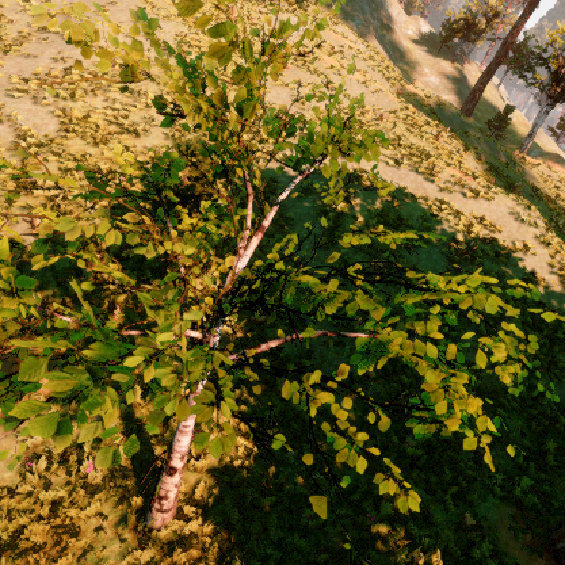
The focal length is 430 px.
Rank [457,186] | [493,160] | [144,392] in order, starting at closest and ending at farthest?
[144,392] < [457,186] < [493,160]

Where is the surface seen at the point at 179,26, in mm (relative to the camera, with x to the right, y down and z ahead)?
(-4489, -11355, 18496)

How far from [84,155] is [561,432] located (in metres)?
14.6

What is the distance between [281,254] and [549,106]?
26861 millimetres

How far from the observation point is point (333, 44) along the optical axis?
80.0 feet

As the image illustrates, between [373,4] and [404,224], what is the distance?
36.4m

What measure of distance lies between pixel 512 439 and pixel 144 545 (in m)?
7.45

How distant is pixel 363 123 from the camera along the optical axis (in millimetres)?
17575

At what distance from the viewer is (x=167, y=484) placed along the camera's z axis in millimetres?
6960

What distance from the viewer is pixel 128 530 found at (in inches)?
288

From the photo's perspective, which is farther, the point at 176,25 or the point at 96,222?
the point at 176,25

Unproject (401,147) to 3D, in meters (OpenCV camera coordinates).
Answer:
(4.82, -5.49, 16.48)

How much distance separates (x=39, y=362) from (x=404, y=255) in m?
11.7

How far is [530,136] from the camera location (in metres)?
29.1

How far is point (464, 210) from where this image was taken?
14.8 metres

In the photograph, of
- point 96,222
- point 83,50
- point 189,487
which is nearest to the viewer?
point 83,50

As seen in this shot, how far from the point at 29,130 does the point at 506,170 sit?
22577mm

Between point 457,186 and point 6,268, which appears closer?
point 6,268

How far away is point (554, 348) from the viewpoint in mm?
11404

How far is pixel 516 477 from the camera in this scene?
8484 mm

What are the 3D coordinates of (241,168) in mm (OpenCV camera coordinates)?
(-401, -1192, 4416)

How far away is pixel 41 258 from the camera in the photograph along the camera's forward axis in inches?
211

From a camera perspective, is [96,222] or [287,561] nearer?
[287,561]
